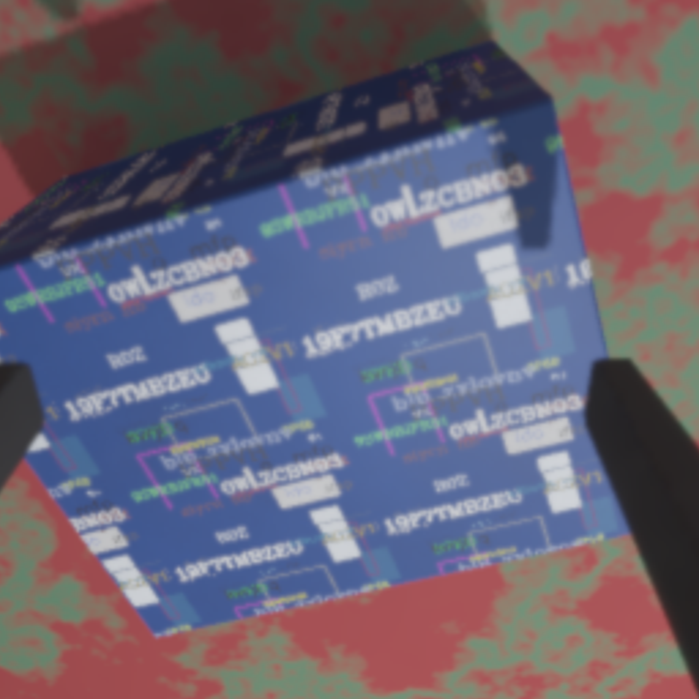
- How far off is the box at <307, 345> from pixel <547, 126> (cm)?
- 6.5 centimeters
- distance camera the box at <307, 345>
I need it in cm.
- 13.4 centimeters
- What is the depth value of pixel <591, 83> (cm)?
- 16.0 centimeters
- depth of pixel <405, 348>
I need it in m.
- 0.133 meters
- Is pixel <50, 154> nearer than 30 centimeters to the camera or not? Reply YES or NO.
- YES
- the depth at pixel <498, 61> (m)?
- 0.132 meters
